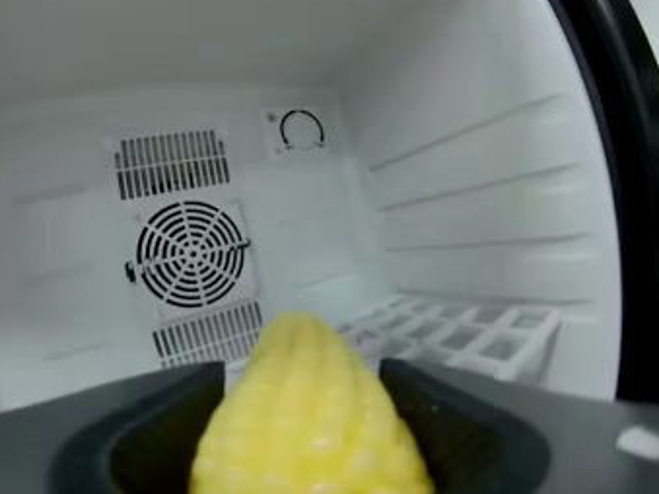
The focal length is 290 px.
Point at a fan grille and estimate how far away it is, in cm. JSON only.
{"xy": [189, 251], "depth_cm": 22.1}
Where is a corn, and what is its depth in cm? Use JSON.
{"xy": [306, 471], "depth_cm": 6.7}
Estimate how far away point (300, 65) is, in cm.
24.2
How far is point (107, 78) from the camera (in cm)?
18.7
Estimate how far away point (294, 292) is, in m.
0.260
